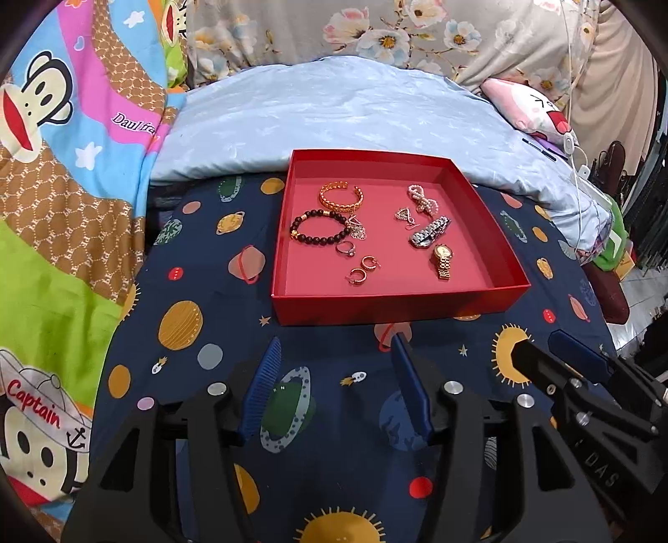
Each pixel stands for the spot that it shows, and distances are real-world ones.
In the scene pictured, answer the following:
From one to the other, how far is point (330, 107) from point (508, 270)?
0.485 metres

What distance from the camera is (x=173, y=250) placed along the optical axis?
0.900 ft

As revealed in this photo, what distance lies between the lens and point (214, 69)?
29.18 inches

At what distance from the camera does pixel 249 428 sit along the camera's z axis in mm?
67

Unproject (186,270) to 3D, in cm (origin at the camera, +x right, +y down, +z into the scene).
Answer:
(-16.6, -0.1, 25.6)

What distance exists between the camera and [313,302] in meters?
0.188

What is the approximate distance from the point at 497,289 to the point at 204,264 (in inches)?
11.71

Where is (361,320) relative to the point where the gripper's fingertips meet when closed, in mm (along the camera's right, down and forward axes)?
(24, 7, 86)

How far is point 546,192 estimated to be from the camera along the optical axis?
14.97 inches

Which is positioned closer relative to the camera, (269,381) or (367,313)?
(269,381)

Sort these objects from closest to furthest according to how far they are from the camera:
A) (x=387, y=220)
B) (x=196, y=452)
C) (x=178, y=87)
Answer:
(x=196, y=452) → (x=387, y=220) → (x=178, y=87)

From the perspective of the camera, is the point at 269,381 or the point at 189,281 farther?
the point at 189,281

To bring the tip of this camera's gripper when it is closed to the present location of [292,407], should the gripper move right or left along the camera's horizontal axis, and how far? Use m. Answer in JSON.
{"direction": "left", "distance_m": 0.032}

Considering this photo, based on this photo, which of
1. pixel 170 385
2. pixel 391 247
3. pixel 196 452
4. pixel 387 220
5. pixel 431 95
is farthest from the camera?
pixel 431 95

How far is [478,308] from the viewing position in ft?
0.722

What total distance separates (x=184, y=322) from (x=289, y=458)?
15.7cm

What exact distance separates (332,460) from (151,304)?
0.234 m

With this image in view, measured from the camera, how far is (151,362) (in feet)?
0.614

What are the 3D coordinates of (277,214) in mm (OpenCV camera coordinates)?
(-72, -72, 315)

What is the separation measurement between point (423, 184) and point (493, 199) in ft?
0.424

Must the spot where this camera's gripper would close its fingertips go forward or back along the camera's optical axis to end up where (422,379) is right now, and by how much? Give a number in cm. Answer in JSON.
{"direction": "back", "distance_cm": 5.0}

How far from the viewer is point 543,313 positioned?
235 millimetres

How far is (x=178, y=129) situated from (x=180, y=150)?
0.137 metres

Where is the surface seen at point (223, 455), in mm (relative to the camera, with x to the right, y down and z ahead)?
(-28, 47, 49)

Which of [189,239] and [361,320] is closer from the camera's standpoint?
[361,320]

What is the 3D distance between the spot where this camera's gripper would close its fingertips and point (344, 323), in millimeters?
91

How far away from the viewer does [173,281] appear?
245 mm
